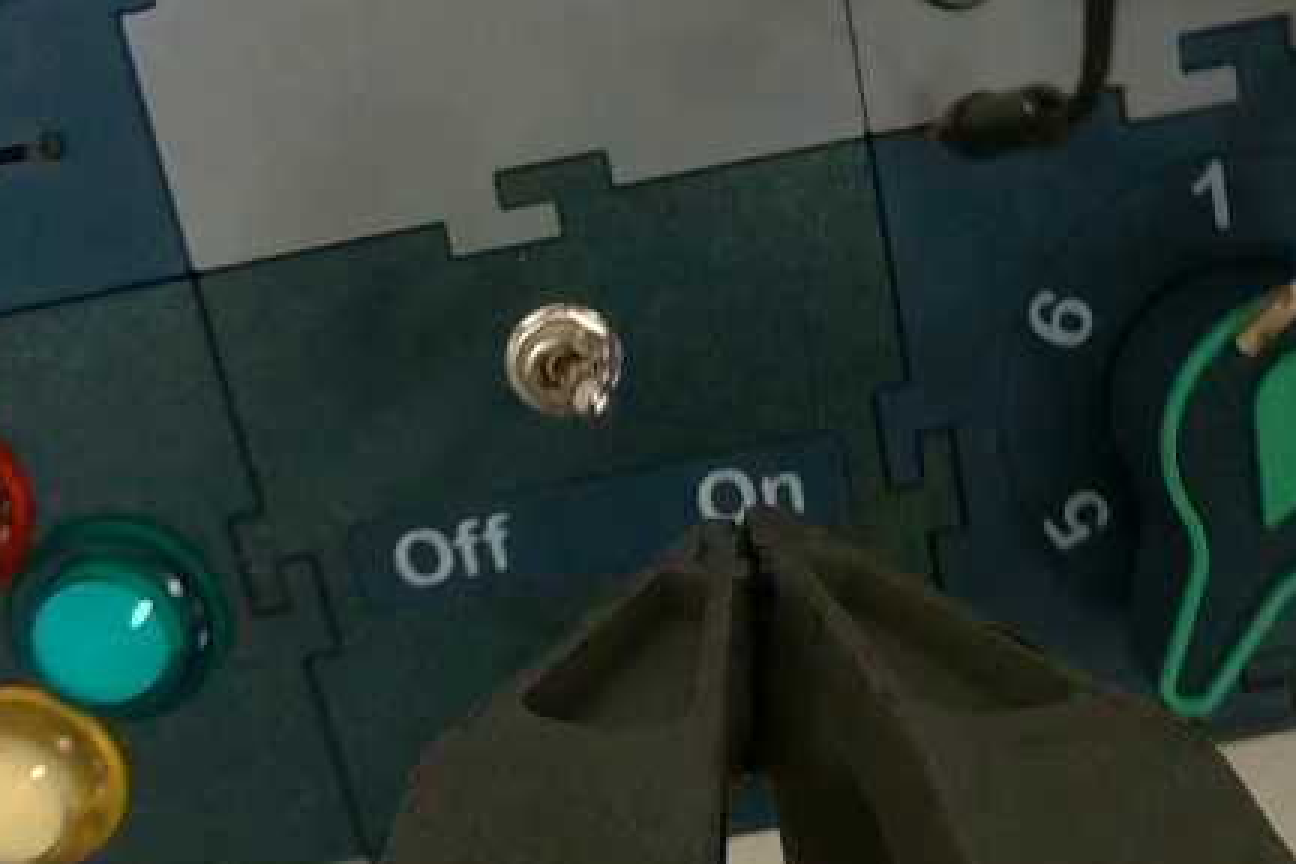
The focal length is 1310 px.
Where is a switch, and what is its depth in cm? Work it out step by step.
Pixel: (565, 364)
Edges: (505, 361), (622, 361)
Apparent size = 622 − 505 = 117 px
Real size ≈ 1.7 cm
Distance from the camera = focal length × real size ÷ apparent size = 1310 × 1.7 ÷ 117 = 19.0 cm
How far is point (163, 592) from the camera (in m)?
0.196
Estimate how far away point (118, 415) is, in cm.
19.5
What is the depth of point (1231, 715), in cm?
21.2
